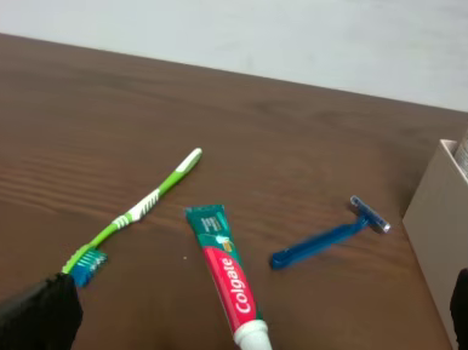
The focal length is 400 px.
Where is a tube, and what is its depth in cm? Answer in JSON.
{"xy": [206, 217], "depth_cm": 32.4}
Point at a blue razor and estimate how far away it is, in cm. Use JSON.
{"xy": [317, 244], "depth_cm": 32.4}
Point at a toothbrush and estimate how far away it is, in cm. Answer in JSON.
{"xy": [81, 267], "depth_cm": 27.1}
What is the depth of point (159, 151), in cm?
41.2
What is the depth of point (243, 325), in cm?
24.1
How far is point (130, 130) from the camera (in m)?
0.437
